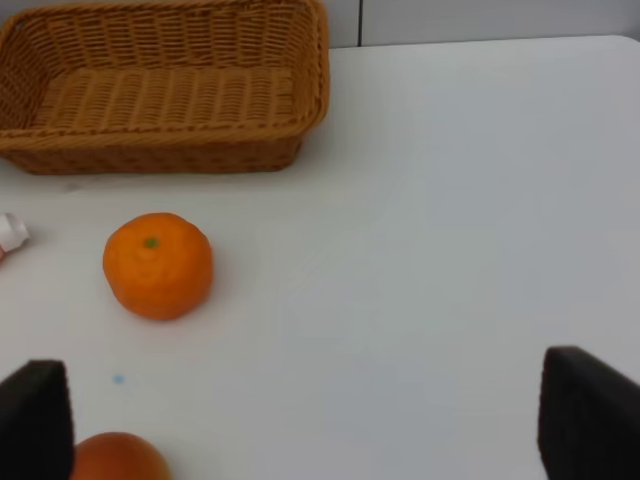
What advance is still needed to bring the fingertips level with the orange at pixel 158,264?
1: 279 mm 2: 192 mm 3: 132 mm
1
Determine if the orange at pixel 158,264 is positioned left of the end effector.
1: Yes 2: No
1
